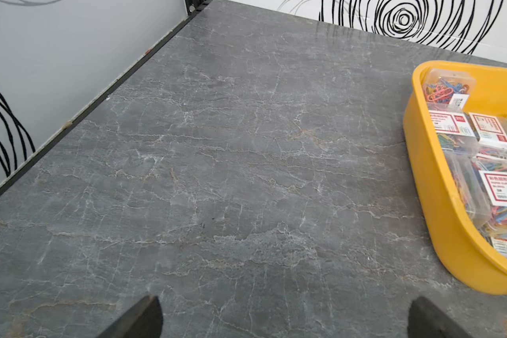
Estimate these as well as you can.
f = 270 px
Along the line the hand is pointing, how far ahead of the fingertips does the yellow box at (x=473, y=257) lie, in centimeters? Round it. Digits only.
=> 8
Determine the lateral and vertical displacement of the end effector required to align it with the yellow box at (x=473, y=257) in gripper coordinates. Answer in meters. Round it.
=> 0.14 right / 0.07 down
